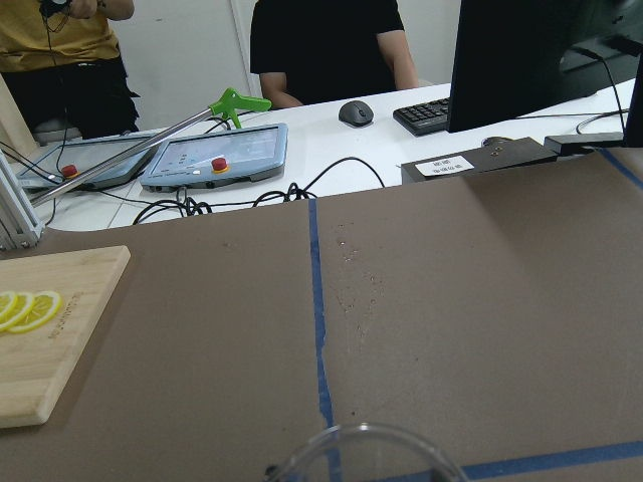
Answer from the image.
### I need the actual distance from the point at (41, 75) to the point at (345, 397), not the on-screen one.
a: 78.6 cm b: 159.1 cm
b

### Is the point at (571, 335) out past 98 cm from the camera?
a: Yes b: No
b

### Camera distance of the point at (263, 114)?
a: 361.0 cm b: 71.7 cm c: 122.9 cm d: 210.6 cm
c

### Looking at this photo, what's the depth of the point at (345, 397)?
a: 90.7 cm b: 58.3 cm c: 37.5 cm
c

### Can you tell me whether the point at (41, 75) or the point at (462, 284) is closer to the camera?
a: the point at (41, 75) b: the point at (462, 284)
b

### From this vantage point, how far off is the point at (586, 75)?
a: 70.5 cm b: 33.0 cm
a

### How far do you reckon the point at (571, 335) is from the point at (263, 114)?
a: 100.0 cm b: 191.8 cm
a

